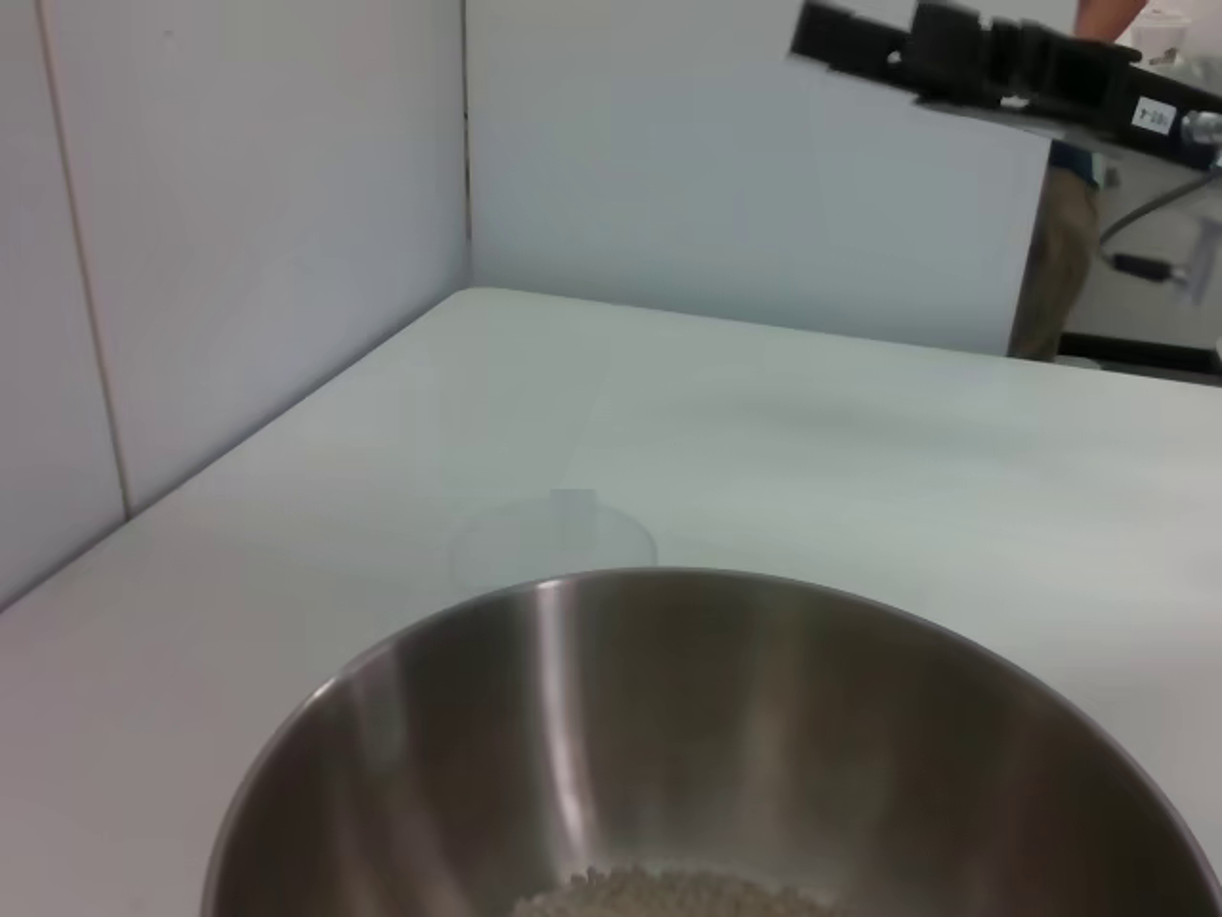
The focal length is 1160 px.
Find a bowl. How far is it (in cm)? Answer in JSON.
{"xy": [804, 736], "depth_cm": 35.8}
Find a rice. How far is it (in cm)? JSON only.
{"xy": [697, 889], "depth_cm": 36.0}
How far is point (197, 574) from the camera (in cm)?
51.6
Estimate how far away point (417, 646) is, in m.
0.335
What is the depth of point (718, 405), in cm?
69.1
